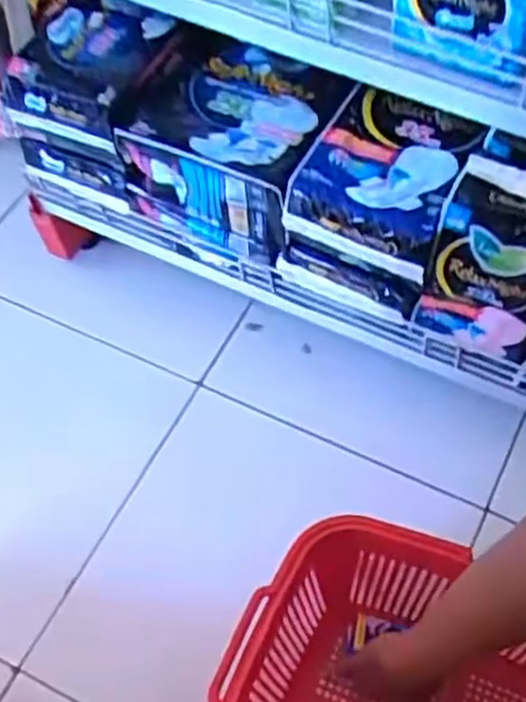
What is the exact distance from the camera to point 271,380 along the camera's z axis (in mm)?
957

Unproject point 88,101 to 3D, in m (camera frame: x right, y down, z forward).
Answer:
(-0.173, -0.247, 0.787)

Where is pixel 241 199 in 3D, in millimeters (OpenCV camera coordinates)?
(-21, -151, 768)

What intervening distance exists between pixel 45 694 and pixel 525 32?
78.6 cm

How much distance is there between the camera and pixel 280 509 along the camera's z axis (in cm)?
90.8

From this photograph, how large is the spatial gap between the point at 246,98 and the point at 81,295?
365 millimetres

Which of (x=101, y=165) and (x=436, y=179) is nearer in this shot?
(x=436, y=179)

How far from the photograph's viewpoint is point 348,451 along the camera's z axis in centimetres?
90.7

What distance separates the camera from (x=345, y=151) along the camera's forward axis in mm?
721

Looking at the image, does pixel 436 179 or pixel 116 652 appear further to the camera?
pixel 116 652

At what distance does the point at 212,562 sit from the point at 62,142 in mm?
506

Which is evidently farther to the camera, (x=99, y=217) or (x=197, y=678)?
(x=99, y=217)

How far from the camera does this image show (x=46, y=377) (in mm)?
995

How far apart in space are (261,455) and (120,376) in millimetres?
220

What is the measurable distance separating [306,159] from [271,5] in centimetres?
13.5

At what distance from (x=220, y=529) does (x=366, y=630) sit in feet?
0.839

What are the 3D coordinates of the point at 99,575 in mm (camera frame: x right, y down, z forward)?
(-192, 265, 855)

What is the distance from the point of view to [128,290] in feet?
3.324

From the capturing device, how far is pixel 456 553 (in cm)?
61.6

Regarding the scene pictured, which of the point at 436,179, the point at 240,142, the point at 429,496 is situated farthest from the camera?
the point at 429,496

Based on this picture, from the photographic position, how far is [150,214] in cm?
86.4

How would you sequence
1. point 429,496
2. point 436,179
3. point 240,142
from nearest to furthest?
1. point 436,179
2. point 240,142
3. point 429,496

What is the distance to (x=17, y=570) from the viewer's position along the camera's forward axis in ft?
2.878
